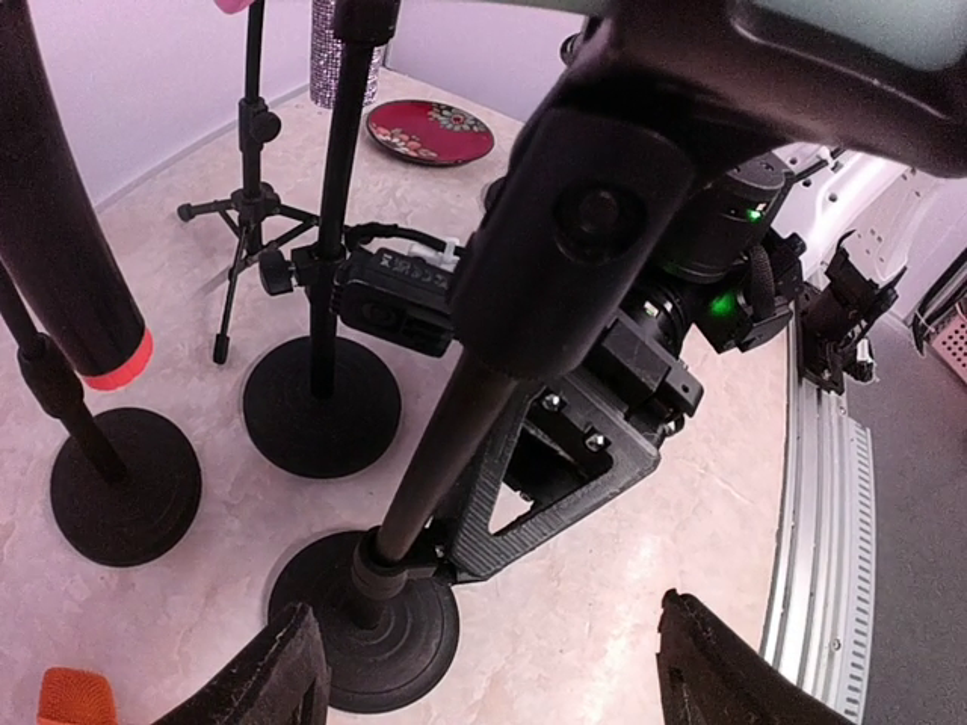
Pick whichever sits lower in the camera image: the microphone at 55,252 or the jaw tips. the jaw tips
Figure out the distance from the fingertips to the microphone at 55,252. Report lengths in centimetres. 15.2 centimeters
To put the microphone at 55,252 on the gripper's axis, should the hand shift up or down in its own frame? up
